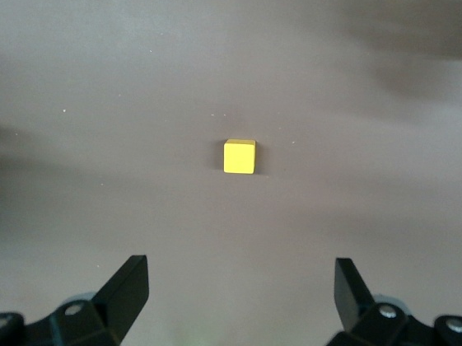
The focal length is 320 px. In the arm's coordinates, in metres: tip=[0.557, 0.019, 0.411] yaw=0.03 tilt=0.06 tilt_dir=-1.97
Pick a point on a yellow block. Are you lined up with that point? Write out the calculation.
Yellow block: at (239, 151)
Where the gripper would land: (262, 144)
Offset right in the picture ≈ -0.036 m
Offset up in the picture ≈ -0.004 m
Picture right, in the arm's axes = (cos(yaw), sin(yaw)) = (cos(0.03), sin(0.03)) = (1.000, 0.030)
Picture up, in the arm's axes = (-sin(yaw), cos(yaw)) = (-0.030, 1.000)
Move = offset right × picture right + offset up × picture up = -0.036 × (1.000, 0.030) + (-0.004) × (-0.030, 1.000) = (-0.036, -0.005) m
Goal = tip + move = (0.557, 0.019) + (-0.036, -0.005) = (0.521, 0.014) m
Length of the move = √((-0.036)² + (-0.005)²) = 0.036 m
Lined up (within 0.02 m)? 0.036 ≥ 0.02, so no
